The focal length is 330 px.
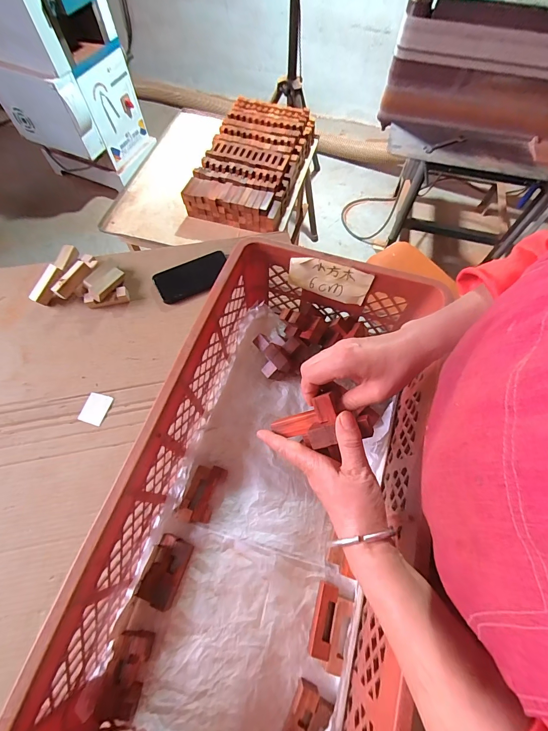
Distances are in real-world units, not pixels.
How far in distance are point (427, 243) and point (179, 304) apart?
156.5cm

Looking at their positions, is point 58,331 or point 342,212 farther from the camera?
point 342,212

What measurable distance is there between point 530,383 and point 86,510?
599 millimetres

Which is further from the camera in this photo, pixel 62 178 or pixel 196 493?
pixel 62 178

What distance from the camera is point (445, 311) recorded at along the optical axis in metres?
0.358

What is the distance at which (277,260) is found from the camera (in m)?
0.524

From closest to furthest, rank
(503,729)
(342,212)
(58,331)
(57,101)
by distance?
1. (503,729)
2. (58,331)
3. (57,101)
4. (342,212)

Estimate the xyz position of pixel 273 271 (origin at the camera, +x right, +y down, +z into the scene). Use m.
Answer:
(0.000, -0.156, 0.549)

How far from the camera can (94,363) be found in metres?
0.618

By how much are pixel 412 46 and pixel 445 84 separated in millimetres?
172

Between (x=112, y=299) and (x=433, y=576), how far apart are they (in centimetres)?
67.9

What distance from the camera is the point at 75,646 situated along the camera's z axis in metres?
0.349

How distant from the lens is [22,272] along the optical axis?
0.694 meters

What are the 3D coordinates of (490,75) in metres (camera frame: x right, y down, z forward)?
(0.736, -0.985, 1.118)

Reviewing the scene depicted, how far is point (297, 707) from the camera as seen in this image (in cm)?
39.0

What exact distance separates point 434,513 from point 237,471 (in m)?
0.332

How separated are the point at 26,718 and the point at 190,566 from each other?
0.202 meters

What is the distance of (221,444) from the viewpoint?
53.9cm

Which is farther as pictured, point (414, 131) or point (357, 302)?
point (414, 131)

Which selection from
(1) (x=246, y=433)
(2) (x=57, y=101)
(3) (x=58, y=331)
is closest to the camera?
(1) (x=246, y=433)

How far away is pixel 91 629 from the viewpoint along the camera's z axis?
369mm

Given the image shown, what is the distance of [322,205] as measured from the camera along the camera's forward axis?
6.337 ft

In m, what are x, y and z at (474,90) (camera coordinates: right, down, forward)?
(0.699, -0.961, 1.151)
